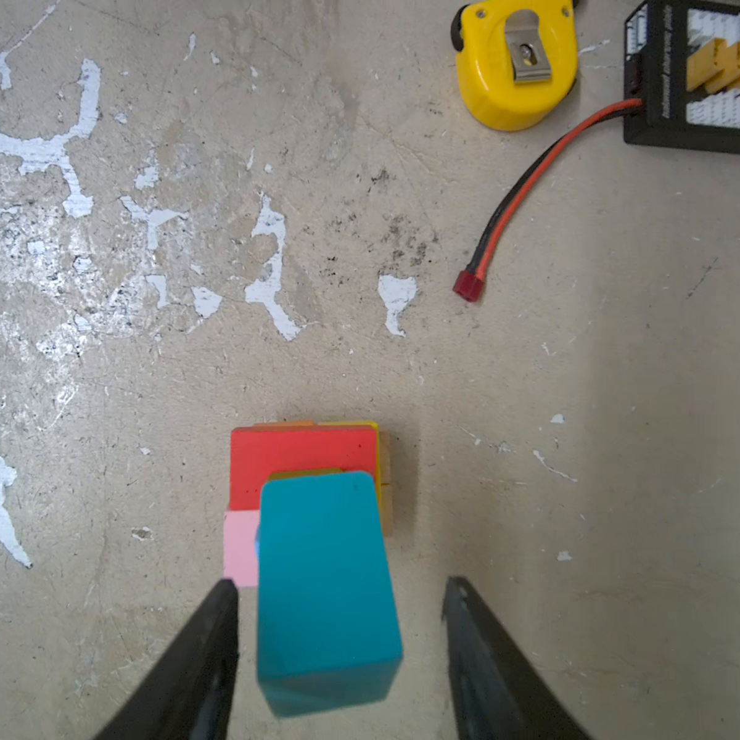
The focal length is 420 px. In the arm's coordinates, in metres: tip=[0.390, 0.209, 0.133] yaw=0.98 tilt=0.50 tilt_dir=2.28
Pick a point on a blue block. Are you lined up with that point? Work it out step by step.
Blue block: pixel (330, 643)
Spot straight below the gripper: (335, 605)
Error right in the picture ~ -0.002 m
Error up in the picture ~ -0.003 m
Picture right, in the arm's axes = (cos(yaw), sin(yaw)) = (cos(0.98), sin(0.98)) = (0.557, 0.830)
Picture up, in the arm's axes = (-sin(yaw), cos(yaw)) = (-0.830, 0.557)
Move = error right * picture right + error up * picture up = -0.002 * (0.557, 0.830) + (-0.003) * (-0.830, 0.557) = (0.001, -0.003) m
Goal = tip + move = (0.390, 0.209) + (0.001, -0.003) = (0.391, 0.206) m
Length of the move = sqrt(0.001**2 + (-0.003)**2) = 0.003 m
Lined up (within 0.02 m)? 0.003 < 0.02, so yes
